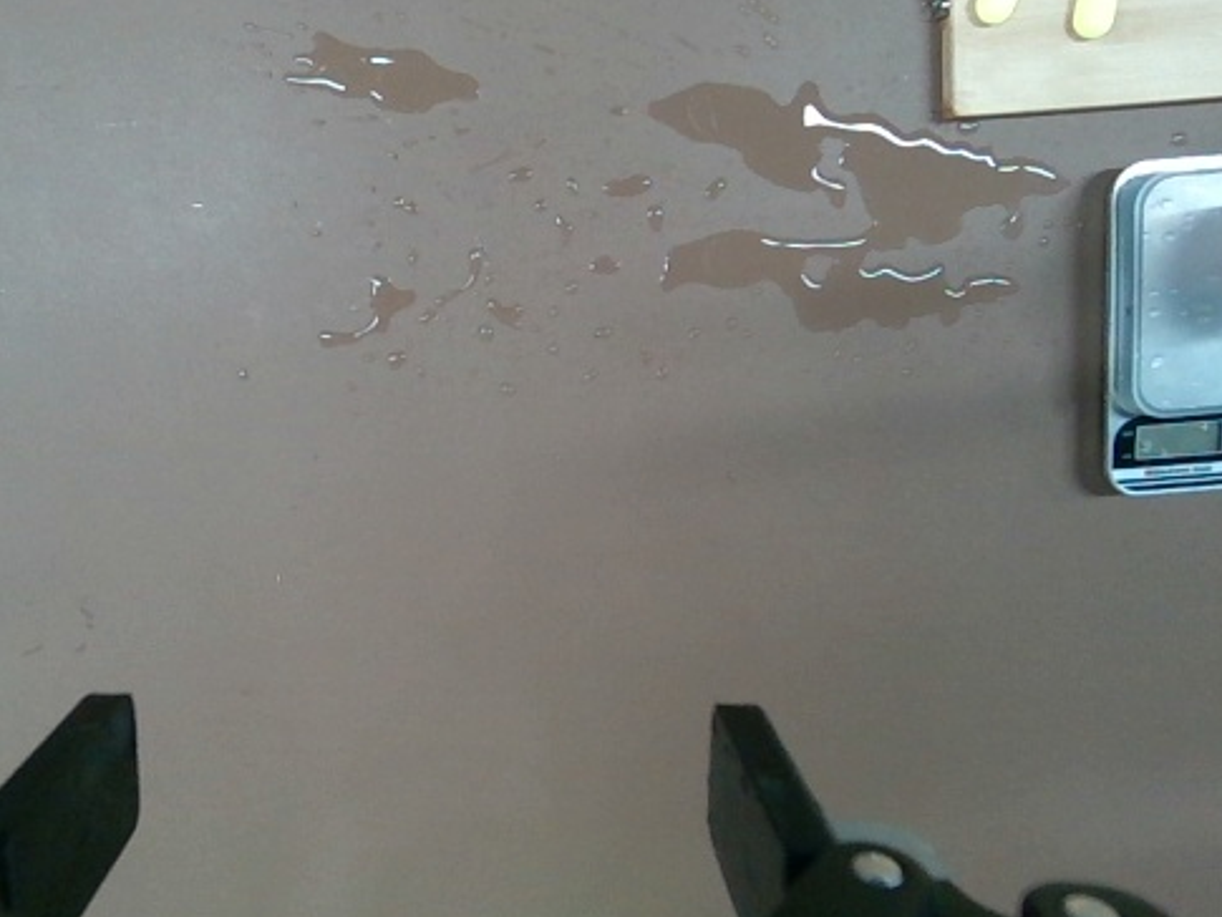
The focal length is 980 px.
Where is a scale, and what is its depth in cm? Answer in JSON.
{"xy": [1193, 321], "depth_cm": 56.7}
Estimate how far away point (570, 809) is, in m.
0.656
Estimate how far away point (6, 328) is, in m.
0.604
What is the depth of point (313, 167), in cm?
59.0
